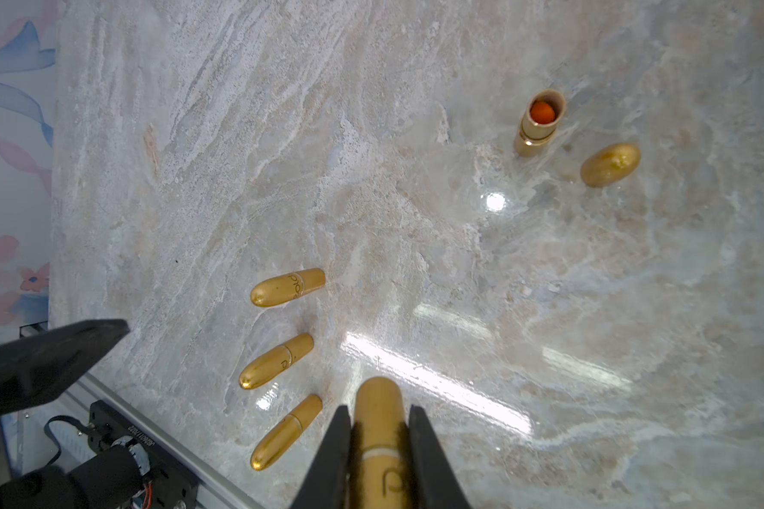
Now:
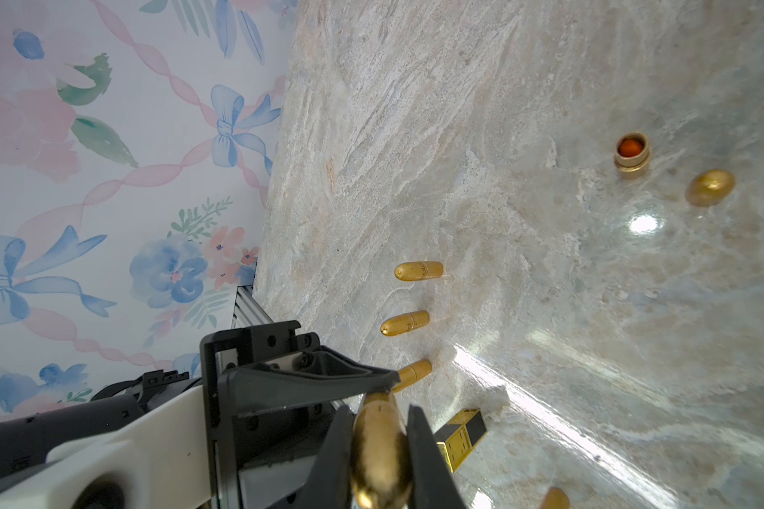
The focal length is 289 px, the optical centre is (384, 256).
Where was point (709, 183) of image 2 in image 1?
[618, 159]
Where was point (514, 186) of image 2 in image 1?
[403, 166]
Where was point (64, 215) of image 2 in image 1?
out of view
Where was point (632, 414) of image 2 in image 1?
[543, 420]
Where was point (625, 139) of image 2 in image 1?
[536, 101]
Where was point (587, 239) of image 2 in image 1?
[488, 229]
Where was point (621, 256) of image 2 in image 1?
[523, 247]
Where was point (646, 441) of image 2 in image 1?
[557, 446]
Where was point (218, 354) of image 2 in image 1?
moved
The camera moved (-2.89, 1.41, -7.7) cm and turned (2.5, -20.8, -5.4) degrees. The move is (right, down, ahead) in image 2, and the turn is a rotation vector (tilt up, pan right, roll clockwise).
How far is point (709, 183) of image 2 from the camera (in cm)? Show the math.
Match in image 1: (618, 159)
Lens distortion: small
Corrected for the turn = (618, 159) rotated by (-2.5, 20.8, 5.4) degrees = (888, 165)
Parallax in x = 888 - 709 = 179 px
Pixels from centre = 888 - 384 = 504 px
Depth = (focal length * move right - pixels from centre * move ahead) / parallax = (289 * (-2.89) - 504 * (-7.7)) / 179 = (-835.21 - (-3880.8)) / 179 = 3045.59 / 179 = 17.0 cm
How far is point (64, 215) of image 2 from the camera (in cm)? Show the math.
Match in image 1: out of view, so can't triangulate
Estimated depth ~ 45.9 cm
